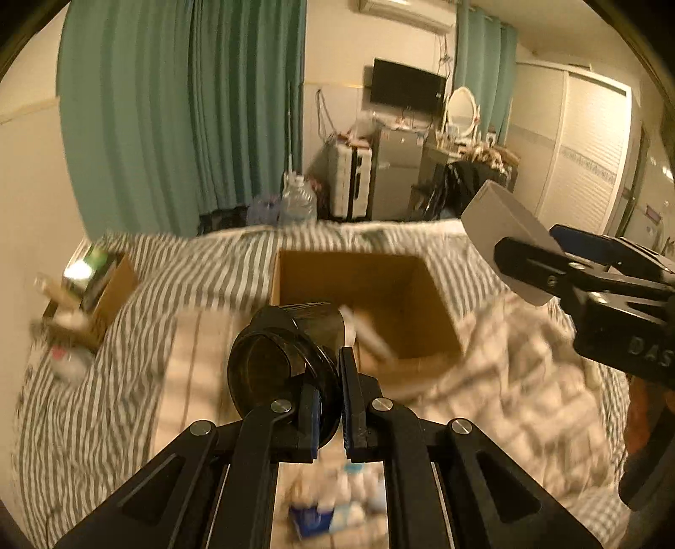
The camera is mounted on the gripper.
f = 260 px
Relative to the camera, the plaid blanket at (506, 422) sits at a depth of 251 millimeters.
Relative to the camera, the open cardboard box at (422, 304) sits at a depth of 371 millimeters.
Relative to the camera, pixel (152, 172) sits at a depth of 1051 millimeters.
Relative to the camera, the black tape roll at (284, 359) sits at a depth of 104 millimeters.
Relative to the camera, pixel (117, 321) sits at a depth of 343 millimeters.
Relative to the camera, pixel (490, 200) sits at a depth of 114 millimeters.
